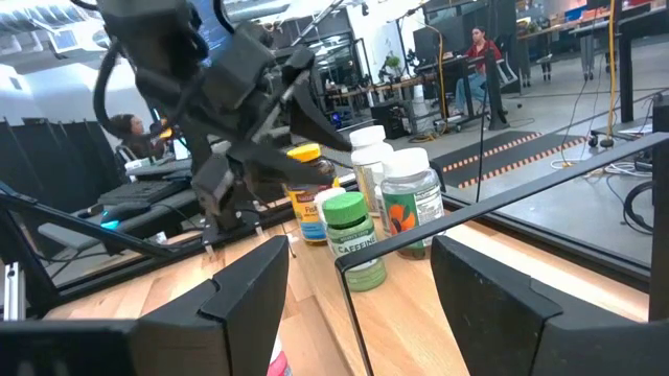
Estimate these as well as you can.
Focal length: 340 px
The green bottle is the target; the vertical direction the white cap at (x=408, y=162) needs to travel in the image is down.
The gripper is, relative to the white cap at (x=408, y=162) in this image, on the left.
